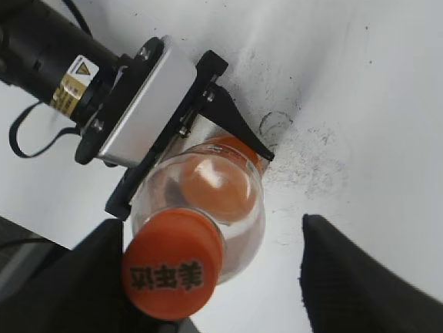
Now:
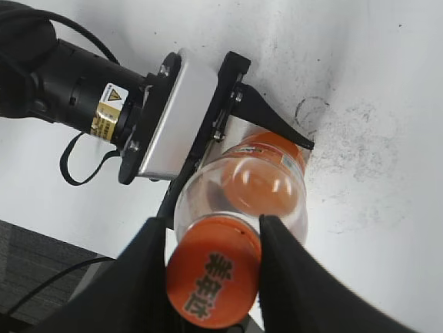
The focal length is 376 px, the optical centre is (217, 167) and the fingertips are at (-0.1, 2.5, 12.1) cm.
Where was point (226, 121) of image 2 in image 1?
[194, 118]
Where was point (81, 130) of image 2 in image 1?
[40, 99]
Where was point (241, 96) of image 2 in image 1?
[212, 97]
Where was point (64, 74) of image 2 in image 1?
[33, 35]
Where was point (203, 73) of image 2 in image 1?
[183, 64]
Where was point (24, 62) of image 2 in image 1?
out of view
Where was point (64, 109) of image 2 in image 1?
[26, 73]
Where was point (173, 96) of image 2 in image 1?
[149, 81]
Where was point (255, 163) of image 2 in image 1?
[222, 162]
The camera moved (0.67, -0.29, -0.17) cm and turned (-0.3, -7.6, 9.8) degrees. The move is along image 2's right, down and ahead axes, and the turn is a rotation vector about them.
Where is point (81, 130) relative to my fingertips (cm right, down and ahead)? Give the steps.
Match in image 1: (40, 99)
Lens distortion: small
Without the rotation = (40, 99) rotated by (0.3, 7.6, -9.8) degrees = (89, 126)
Disparity in x = 89 - 81 = 8 px, too small to triangulate
Estimated depth ≈ 26.8 cm
Right of the camera = (x - centre x) · depth / focal length = (81 - 217) · 26.8 / 376 = -9.7 cm
Down from the camera = (y - centre y) · depth / focal length = (130 - 167) · 26.8 / 376 = -2.6 cm
From the fingertips = (right, down, depth) - fingertips = (-9.7, -2.6, 26.8) - (-0.1, 2.5, 12.1) = (-9.6, -5.1, 14.7) cm
Between the fingers? no
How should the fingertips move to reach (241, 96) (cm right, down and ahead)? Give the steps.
Match in image 1: (212, 97)
Lens distortion: small
Without the rotation = (212, 97) rotated by (0.3, 7.6, -9.8) degrees = (250, 92)
Disparity in x = 250 - 241 = 9 px, too small to triangulate
Estimated depth ≈ 27.1 cm
Right of the camera = (x - centre x) · depth / focal length = (241 - 217) · 27.1 / 376 = 1.7 cm
Down from the camera = (y - centre y) · depth / focal length = (96 - 167) · 27.1 / 376 = -5.1 cm
From the fingertips = (right, down, depth) - fingertips = (1.7, -5.1, 27.1) - (-0.1, 2.5, 12.1) = (1.8, -7.6, 15.0) cm
Between the fingers? no
